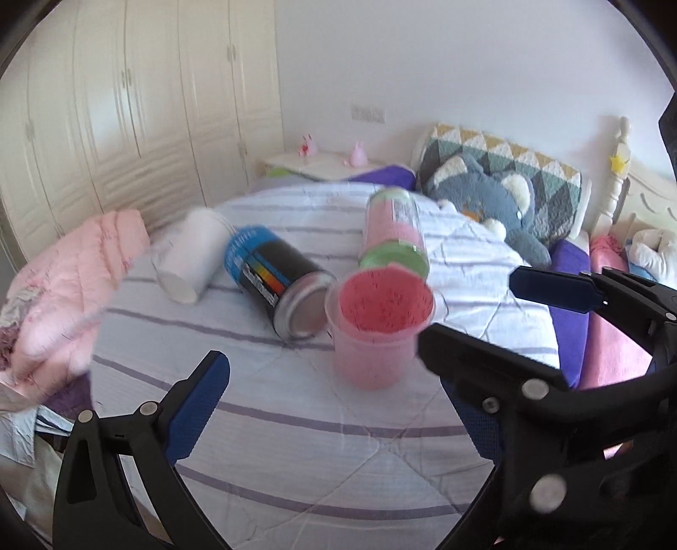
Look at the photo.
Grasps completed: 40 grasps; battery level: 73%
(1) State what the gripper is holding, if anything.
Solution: Nothing, the jaws are open
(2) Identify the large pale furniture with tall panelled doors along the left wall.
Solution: It is a cream-coloured wardrobe.
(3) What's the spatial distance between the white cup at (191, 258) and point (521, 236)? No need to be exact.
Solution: about 33 inches
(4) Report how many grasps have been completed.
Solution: 40 grasps have been completed.
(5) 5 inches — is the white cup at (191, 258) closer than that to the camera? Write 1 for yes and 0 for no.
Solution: 0
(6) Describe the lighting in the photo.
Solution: Bright, soft indoor light
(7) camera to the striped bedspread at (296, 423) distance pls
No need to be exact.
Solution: about 6 inches
